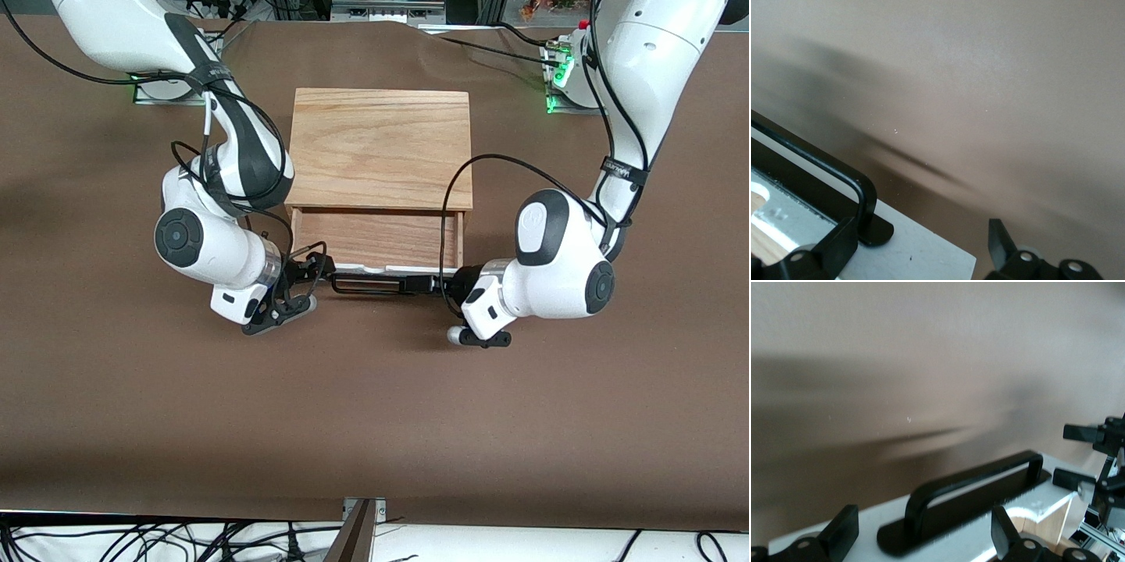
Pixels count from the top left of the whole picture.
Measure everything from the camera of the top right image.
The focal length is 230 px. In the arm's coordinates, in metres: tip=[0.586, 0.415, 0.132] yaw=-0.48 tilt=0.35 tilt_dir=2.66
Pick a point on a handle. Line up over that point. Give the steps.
Handle: pixel (839, 176)
Spot straight below the gripper: (965, 176)
Error right in the image ≈ -0.040 m
Error up in the image ≈ 0.041 m
Image right, in the arm's axes = (cos(yaw), sin(yaw)) = (cos(-0.48), sin(-0.48)) = (0.887, -0.462)
Image up, in the arm's axes = (-sin(yaw), cos(yaw)) = (0.462, 0.887)
Move = error right × image right + error up × image up = -0.040 × (0.887, -0.462) + 0.041 × (0.462, 0.887) = (-0.017, 0.055) m
Goal = tip + move = (0.586, 0.415) + (-0.017, 0.055) = (0.569, 0.470) m
Length of the move = √((-0.017)² + 0.055²) = 0.058 m
Lined up already (within 0.02 m)? 0.058 ≥ 0.02, so no
